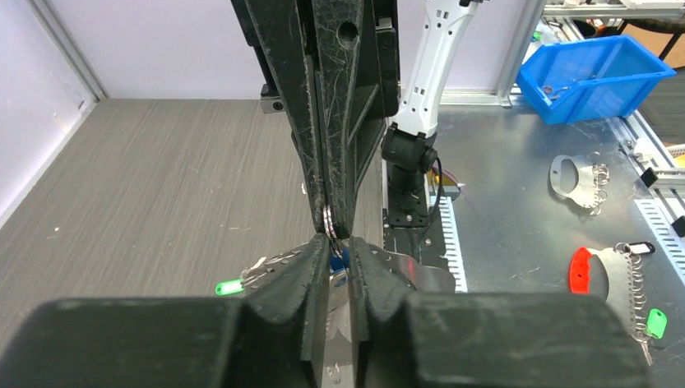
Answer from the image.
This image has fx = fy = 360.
The straight-line distance between the spot at pixel 492,154 and the green-tagged key located at 230,287 is 0.566 m.
Comparing the green-tagged key located at 230,287 and the spot at pixel 164,35, the more distant object is the spot at pixel 164,35.
The straight-line distance between the spot at pixel 379,230 and the spot at pixel 99,274 is 0.478 m.
The spot at pixel 227,32 lies at a distance from the spot at pixel 284,44 of about 0.742 m.
Seen from the camera, the spot at pixel 227,32 lies further off than the spot at pixel 99,274 by about 0.191 m.
Comparing how far the spot at pixel 492,154 and the spot at pixel 284,44 are from the camera, the farther is the spot at pixel 492,154.
The spot at pixel 117,167 and the spot at pixel 164,35 are 0.310 m apart.
Between the spot at pixel 117,167 and the spot at pixel 379,230, the one closer to the camera is the spot at pixel 379,230.
